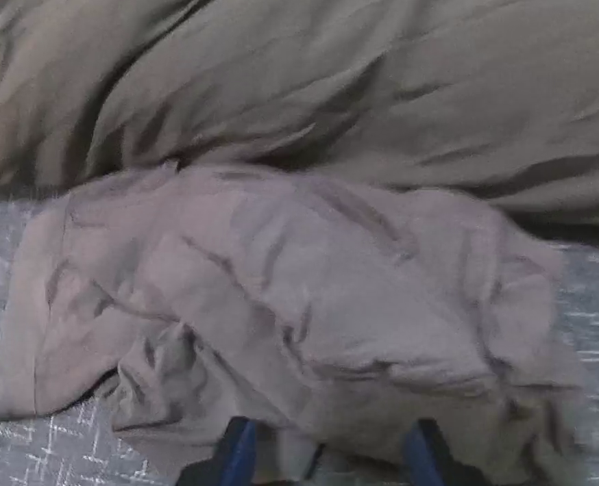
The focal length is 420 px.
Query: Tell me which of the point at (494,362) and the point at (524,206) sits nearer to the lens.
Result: the point at (494,362)
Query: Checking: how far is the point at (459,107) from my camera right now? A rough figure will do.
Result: 14 centimetres
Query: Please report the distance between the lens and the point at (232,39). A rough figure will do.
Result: 15 centimetres
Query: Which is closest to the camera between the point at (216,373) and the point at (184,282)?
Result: the point at (216,373)
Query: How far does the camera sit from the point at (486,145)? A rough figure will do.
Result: 15 centimetres
